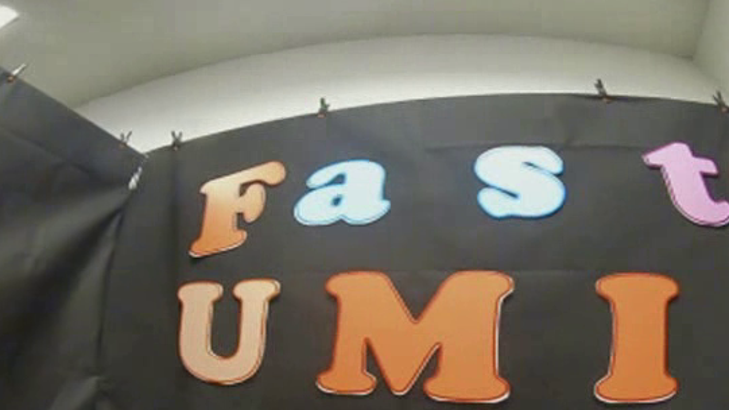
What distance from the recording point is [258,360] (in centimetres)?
80.8

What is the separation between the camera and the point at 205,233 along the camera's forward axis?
103.3cm

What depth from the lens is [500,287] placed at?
0.744 m

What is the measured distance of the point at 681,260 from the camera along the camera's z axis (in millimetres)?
666

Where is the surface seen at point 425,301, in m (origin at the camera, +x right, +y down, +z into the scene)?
(0.112, 0.200, 0.772)

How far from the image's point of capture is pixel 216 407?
2.558ft

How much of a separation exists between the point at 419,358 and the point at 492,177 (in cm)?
44.1

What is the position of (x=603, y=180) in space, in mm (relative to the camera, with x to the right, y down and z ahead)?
(484, -88, 802)

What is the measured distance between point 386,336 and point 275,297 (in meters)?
0.261

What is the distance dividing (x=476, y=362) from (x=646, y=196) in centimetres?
52.4

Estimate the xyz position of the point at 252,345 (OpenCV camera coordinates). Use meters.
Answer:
(-0.234, 0.325, 0.830)

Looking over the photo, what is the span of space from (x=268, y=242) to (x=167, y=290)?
0.309 metres

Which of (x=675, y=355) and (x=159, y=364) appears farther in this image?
(x=159, y=364)

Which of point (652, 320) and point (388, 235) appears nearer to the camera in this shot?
point (652, 320)

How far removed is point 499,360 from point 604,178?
480mm

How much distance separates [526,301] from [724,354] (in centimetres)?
42.6

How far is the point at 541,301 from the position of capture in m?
0.709

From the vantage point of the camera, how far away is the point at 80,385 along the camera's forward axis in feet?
2.878

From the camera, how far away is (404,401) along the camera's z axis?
68.1cm

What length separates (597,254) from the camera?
72.6 centimetres
